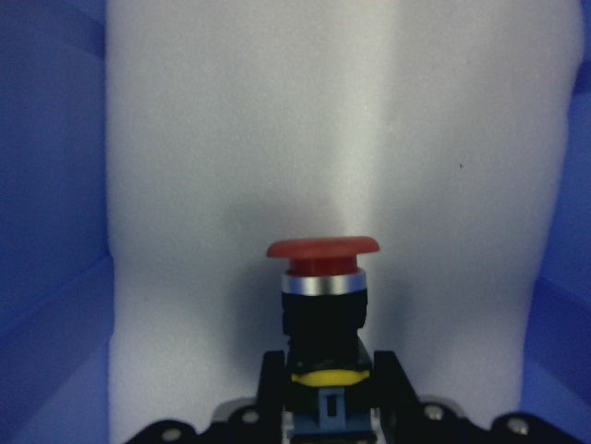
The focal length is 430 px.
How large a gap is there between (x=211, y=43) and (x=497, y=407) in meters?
0.196

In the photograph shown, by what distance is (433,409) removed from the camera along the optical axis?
114 millimetres

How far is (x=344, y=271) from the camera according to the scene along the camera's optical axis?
0.142 m

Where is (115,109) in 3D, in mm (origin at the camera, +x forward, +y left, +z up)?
(162, 70, 42)

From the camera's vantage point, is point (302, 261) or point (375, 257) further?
point (375, 257)

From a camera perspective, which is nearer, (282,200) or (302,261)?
(302,261)

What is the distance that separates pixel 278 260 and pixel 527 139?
0.111m

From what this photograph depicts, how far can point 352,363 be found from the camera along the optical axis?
0.450ft

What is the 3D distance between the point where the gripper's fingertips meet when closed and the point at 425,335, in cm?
5.0

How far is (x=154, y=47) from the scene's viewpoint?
0.521 feet

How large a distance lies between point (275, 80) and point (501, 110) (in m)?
0.089

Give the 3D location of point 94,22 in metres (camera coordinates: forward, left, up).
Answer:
(0.149, 0.072, 0.069)

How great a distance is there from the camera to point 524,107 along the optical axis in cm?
16.8

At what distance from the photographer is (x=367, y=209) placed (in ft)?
0.568

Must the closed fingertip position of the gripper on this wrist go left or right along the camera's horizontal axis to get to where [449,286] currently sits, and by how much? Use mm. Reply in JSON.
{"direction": "right", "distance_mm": 52}

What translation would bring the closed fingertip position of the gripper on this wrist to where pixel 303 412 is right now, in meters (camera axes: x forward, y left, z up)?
(-0.025, 0.010, -0.001)

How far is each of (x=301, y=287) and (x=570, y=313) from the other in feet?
0.347

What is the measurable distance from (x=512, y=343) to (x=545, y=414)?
0.030 m

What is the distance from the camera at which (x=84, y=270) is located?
15.2 centimetres

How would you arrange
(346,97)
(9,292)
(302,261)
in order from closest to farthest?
(9,292)
(302,261)
(346,97)

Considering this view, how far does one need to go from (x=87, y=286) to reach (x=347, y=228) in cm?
10.0

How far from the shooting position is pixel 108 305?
171 mm

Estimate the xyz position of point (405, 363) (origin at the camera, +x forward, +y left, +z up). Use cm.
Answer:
(18.6, -4.6, -6.3)

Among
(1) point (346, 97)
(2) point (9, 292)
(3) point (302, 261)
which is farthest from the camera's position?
(1) point (346, 97)

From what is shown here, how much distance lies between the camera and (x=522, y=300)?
0.183 meters

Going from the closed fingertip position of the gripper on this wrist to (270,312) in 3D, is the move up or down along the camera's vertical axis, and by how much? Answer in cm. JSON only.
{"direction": "up", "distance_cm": 2.1}

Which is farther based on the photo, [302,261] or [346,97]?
[346,97]
